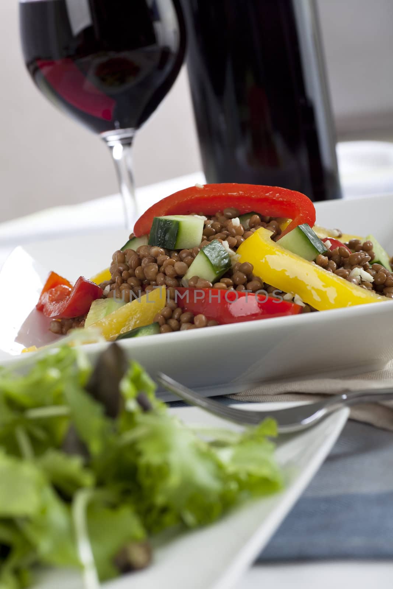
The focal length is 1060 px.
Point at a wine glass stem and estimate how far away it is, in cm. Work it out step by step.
Position in the image: (125, 177)
Edges: (119, 140), (131, 229)
Apparent size = √((131 − 119)² + (229 − 140)²) = 90 px
Physical size ≈ 5.5 cm
Distance = focal length × physical size / apparent size = 1060 × 5.5 / 90 = 64.8 cm
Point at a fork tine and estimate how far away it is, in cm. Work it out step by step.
Position in the image: (210, 403)
Edges: (157, 379), (259, 423)
Apparent size = √((259 − 157)² + (423 − 379)²) = 111 px
Physical size ≈ 3.6 cm
Distance = focal length × physical size / apparent size = 1060 × 3.6 / 111 = 34.4 cm
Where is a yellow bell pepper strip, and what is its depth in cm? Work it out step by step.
Position in the image: (300, 275)
Edges: (240, 246), (385, 300)
Apparent size = √((385 − 240)² + (300 − 246)²) = 155 px
Physical size ≈ 6.1 cm
Distance = focal length × physical size / apparent size = 1060 × 6.1 / 155 = 41.7 cm
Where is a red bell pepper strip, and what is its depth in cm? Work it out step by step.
Position in the image: (234, 200)
Edges: (137, 221), (312, 203)
Apparent size = √((312 − 137)² + (221 − 203)²) = 176 px
Physical size ≈ 7.8 cm
Distance = focal length × physical size / apparent size = 1060 × 7.8 / 176 = 47.0 cm
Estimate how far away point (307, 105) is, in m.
0.64
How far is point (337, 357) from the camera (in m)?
0.39
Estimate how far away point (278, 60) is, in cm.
62.7
